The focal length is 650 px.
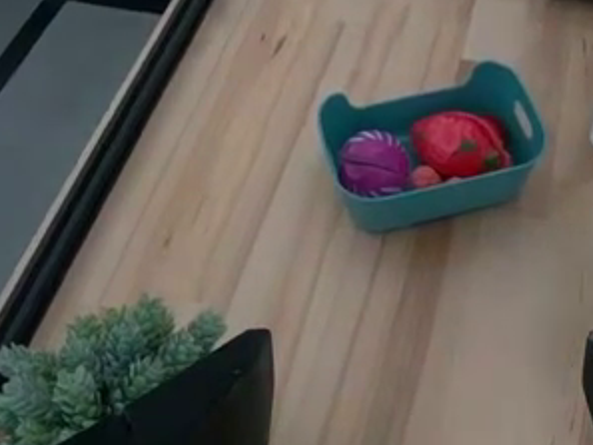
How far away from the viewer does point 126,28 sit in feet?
6.202

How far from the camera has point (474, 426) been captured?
397 millimetres

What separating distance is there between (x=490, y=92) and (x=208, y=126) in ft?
0.761

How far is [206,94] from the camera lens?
577mm

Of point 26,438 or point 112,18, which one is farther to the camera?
point 112,18

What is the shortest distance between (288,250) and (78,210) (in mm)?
162

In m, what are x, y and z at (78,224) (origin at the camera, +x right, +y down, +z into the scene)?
(-0.161, 0.002, 0.506)

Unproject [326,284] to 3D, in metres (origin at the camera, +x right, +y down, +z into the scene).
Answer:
(0.022, 0.045, 0.464)

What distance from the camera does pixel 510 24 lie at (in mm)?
581

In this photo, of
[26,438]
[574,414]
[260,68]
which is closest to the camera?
[26,438]

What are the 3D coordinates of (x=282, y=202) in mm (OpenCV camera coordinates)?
(-9, -15, 506)

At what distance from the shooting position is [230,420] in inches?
3.32

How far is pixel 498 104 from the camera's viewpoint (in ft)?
1.592

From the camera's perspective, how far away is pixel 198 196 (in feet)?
1.704

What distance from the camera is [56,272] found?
1.591ft

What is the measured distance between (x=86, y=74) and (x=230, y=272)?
4.875 ft

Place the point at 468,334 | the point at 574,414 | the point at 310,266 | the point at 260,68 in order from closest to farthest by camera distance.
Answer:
the point at 574,414, the point at 468,334, the point at 310,266, the point at 260,68

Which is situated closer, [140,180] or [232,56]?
[140,180]

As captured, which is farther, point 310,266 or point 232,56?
point 232,56

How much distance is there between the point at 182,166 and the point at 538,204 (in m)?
0.282

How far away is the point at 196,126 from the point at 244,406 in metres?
0.486

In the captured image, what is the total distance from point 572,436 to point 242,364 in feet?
1.190

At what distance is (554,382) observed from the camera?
1.326 ft
